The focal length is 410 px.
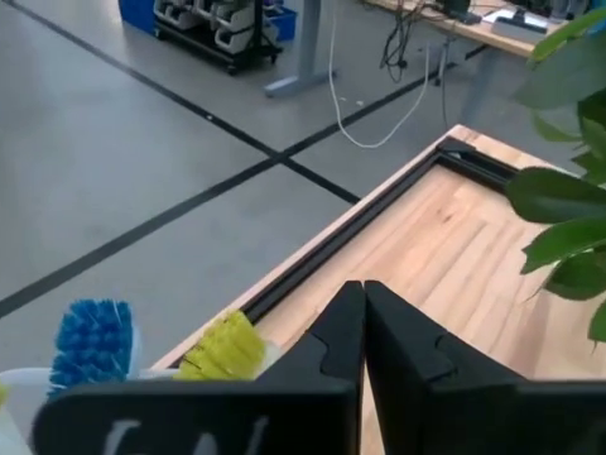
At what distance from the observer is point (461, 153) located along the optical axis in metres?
0.758

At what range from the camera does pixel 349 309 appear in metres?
0.085

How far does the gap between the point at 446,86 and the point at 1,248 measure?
3.026 meters

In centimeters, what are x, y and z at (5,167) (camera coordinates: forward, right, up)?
(195.7, -136.9, 27.7)

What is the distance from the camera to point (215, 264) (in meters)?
1.639

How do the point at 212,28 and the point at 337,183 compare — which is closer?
the point at 337,183

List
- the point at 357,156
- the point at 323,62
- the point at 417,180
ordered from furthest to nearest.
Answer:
1. the point at 323,62
2. the point at 357,156
3. the point at 417,180

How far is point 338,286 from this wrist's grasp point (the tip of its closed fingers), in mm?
411

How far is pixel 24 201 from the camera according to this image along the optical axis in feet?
5.906

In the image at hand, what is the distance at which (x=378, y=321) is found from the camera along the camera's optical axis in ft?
0.268

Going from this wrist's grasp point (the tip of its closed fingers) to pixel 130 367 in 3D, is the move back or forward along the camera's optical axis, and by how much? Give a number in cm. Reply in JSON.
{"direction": "forward", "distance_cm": 10.4}

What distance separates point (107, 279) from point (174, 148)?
909mm

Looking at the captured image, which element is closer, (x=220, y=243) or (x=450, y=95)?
(x=220, y=243)

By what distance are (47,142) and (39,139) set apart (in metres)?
0.047

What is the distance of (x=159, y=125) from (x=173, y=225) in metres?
0.853

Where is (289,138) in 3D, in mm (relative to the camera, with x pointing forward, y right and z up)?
(2410, -74, 521)

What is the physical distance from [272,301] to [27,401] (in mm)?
262

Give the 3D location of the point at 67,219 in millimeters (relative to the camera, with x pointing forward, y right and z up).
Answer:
(1749, -975, 34)

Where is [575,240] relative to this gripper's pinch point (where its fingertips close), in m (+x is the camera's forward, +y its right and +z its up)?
(0.041, 0.088, 0.015)

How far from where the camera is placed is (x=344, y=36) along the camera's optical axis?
12.505ft

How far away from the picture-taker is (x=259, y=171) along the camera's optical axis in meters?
2.139

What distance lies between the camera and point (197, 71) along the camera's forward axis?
2.938m

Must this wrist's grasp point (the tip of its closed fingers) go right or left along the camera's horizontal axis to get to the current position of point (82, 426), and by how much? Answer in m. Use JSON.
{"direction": "left", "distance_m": 0.036}

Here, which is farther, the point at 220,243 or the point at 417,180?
the point at 220,243

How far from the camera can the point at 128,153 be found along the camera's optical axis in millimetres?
2136

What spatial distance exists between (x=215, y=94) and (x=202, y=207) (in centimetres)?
114.7

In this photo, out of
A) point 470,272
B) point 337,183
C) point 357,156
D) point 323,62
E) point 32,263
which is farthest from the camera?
point 323,62
